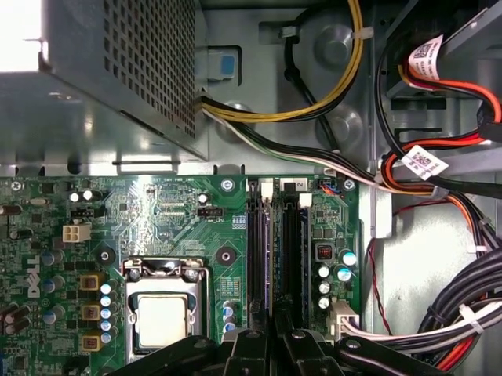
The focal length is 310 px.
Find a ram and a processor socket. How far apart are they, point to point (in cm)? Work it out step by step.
Ram: pixel (271, 251), depth ≈ 17.3 cm
Processor socket: pixel (161, 317), depth ≈ 18.4 cm
Difference in the image plane ≈ 7.7 cm
Depth difference = 18.4 - 17.3 = 1.1 cm
Distance = √(difference in the image plane² + depth difference²) = √(7.7² + 1.1²) = 7.8 cm
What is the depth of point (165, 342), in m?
0.184
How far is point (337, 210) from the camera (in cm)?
18.6
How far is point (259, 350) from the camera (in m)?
0.089
